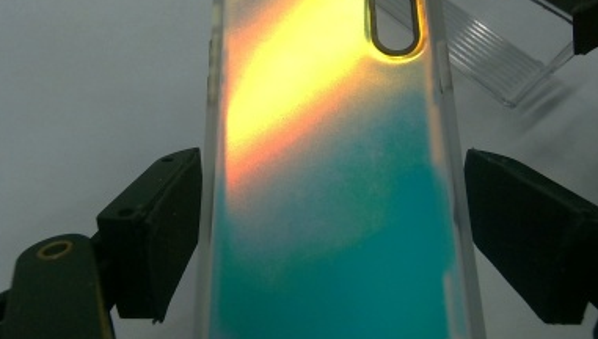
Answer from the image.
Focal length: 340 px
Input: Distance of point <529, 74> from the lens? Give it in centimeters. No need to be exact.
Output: The camera is 31 cm from point <529, 74>.
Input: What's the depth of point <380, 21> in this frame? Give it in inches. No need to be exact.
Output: Somewhere near 12 in.
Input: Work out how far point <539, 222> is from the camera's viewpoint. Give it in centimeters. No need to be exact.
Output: Maybe 7 cm.
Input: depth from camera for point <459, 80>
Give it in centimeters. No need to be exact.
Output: Close to 28 cm.
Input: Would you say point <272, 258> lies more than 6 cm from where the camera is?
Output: yes
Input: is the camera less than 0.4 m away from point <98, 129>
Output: yes
